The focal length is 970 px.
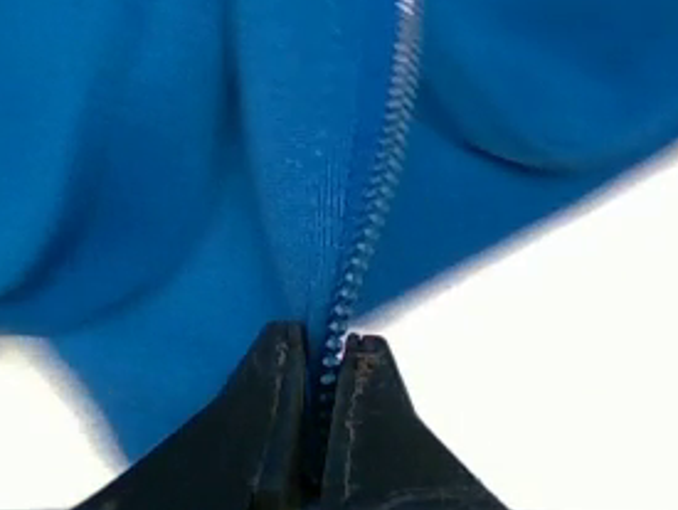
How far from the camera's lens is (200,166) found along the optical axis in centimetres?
28.3

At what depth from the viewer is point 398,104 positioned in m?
0.295

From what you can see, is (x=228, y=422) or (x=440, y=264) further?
(x=440, y=264)

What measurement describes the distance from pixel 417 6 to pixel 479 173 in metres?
0.057

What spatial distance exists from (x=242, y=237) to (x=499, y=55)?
0.097 meters

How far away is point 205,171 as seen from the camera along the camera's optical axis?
284 millimetres

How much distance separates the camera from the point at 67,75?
0.879 feet

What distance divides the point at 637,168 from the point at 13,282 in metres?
0.205

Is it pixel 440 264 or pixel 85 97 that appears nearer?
pixel 85 97

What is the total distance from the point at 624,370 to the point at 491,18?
12.9cm

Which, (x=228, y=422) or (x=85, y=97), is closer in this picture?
(x=228, y=422)

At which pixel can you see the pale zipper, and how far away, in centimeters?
(398, 99), 29.4 centimeters

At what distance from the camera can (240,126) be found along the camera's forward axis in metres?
0.284

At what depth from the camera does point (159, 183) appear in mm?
281

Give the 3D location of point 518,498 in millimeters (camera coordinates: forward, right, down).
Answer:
(324, 61, 82)

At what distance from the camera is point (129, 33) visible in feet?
0.895

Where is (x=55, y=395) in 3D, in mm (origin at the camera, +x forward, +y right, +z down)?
(291, -84, 42)

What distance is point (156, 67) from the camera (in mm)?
275
